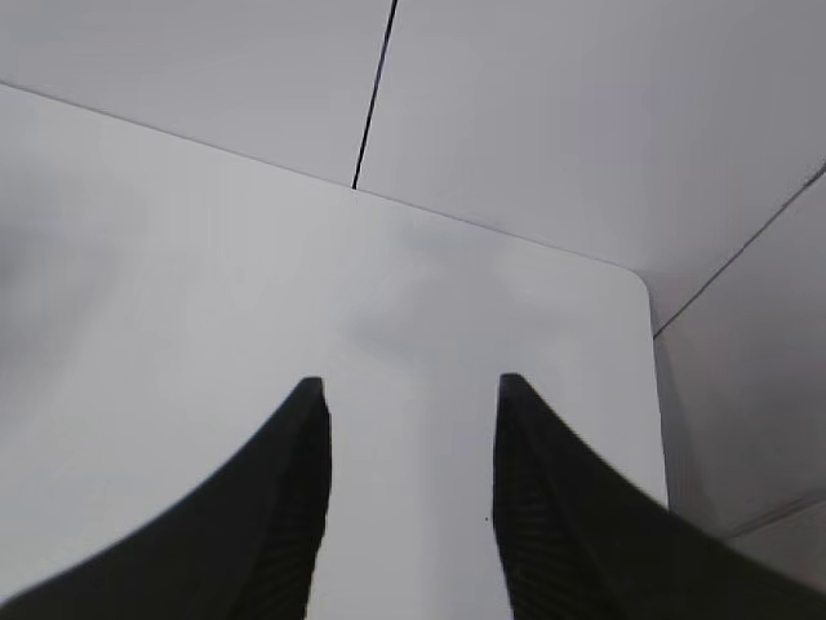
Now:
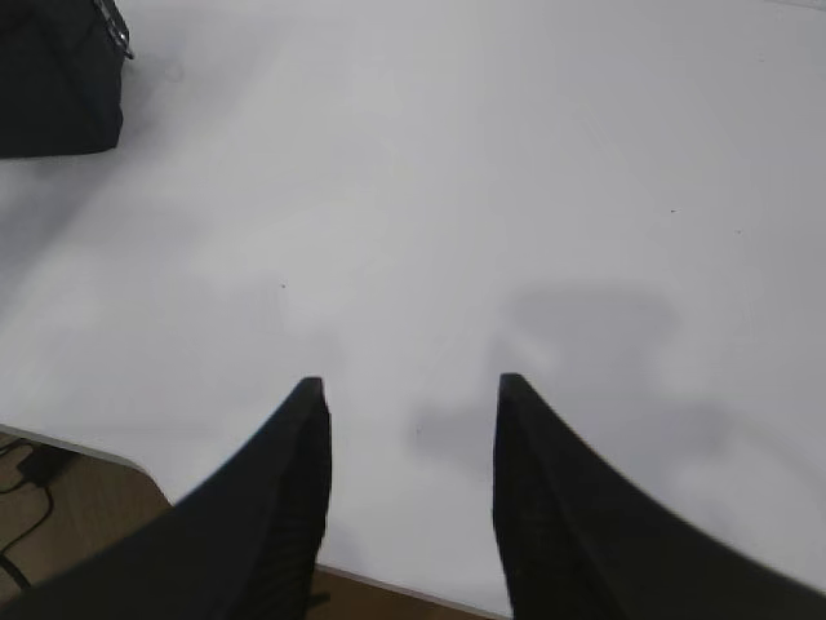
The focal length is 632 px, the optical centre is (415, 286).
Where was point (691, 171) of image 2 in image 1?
hidden
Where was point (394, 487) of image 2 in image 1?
out of view
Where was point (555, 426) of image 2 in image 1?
on the gripper
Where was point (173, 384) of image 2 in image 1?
out of view
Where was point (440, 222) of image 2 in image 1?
hidden
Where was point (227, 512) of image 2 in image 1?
on the gripper
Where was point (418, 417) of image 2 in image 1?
out of view
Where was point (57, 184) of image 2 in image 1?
out of view
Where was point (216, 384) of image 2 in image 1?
out of view
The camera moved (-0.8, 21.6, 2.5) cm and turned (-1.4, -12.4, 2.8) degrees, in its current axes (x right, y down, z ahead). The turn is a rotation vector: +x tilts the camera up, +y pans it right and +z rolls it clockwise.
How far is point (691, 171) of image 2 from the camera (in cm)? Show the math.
Match in image 1: hidden, so can't triangulate
Depth ≈ 43.3 cm
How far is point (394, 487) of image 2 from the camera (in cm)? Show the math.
Match in image 1: out of view, so can't triangulate
Depth ≈ 31.6 cm
